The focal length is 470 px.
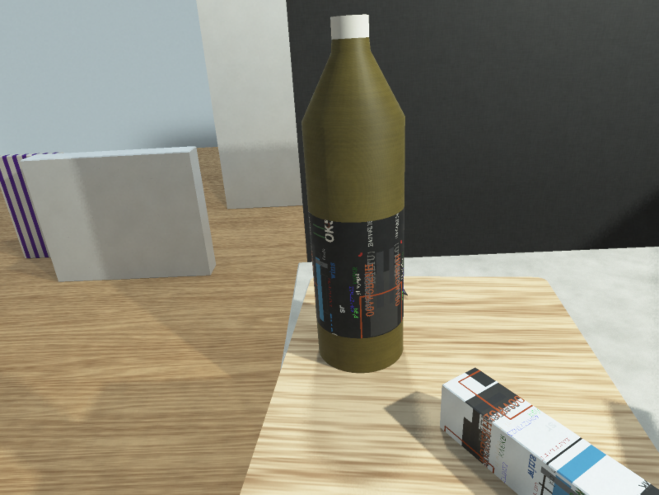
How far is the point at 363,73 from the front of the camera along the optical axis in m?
0.364

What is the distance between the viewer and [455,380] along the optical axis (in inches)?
14.53

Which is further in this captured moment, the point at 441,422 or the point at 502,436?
the point at 441,422

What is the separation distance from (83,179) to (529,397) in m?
1.976

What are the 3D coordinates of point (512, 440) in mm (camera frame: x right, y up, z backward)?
(123, -129, -315)

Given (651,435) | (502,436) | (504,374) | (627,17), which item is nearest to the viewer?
(502,436)

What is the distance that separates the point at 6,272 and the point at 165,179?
1027 millimetres

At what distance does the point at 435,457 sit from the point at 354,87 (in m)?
0.289

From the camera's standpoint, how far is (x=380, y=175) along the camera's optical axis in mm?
379

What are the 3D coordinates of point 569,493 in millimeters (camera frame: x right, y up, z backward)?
(145, -149, -285)

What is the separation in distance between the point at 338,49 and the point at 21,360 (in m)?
1.701

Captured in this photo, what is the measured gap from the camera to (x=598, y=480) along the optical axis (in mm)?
281

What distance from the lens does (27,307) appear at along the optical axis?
1.933m

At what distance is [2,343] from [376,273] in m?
1.801

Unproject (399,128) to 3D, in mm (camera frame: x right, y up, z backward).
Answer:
(57, 96, -379)

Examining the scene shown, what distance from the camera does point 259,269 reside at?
7.024 ft

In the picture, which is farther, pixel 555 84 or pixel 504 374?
pixel 555 84

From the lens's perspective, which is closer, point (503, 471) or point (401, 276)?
point (503, 471)

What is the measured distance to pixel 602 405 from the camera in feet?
1.302

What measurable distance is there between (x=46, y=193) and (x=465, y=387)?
208.0 cm

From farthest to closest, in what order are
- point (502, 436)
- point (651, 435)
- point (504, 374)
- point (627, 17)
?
point (627, 17) > point (504, 374) > point (651, 435) > point (502, 436)

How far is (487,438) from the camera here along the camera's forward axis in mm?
337

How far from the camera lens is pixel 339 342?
0.445 m
